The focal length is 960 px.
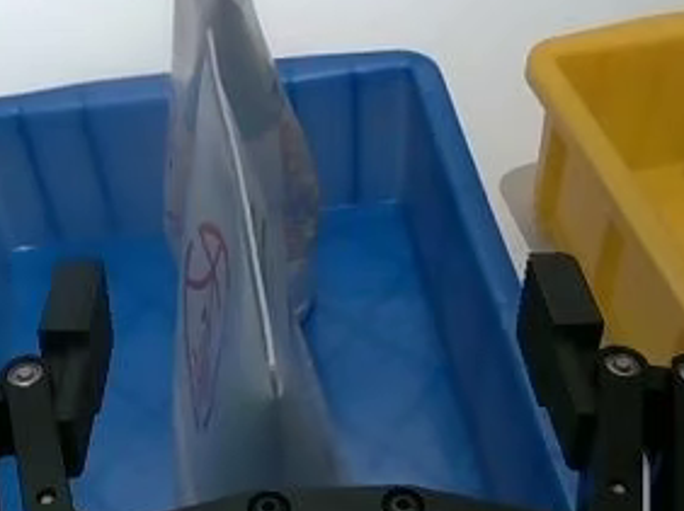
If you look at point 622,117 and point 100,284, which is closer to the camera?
point 100,284

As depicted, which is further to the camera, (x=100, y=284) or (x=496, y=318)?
(x=496, y=318)

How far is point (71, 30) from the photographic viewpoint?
0.459m

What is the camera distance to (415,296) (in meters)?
0.366

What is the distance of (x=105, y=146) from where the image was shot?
0.346 m

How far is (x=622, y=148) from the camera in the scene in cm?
38.9

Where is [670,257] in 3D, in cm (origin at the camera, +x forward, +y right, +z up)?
(28.1, 9.4, 0.0)

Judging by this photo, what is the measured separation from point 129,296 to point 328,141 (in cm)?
9.6

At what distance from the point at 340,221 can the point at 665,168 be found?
137 millimetres

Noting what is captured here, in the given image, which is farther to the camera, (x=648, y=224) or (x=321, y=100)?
(x=321, y=100)

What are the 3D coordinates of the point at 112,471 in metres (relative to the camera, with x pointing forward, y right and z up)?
(0.308, -0.074, -0.069)

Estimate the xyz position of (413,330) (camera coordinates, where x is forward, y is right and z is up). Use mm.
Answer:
(356, 26, -27)

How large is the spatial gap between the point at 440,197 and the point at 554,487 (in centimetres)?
11.2

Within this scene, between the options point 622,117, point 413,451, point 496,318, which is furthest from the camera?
point 622,117

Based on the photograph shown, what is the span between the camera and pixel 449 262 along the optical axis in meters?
0.322

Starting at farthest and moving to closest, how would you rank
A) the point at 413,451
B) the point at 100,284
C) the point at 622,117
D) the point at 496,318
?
the point at 622,117 → the point at 413,451 → the point at 496,318 → the point at 100,284

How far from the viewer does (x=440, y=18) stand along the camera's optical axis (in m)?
0.481

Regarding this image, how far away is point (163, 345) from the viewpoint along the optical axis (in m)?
0.343

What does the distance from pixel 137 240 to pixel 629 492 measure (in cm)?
26.6

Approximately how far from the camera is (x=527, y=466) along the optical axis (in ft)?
0.873

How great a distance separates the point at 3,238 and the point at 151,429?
0.102 m

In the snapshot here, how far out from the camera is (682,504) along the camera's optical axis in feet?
0.479

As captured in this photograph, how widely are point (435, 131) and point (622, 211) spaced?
2.61 inches
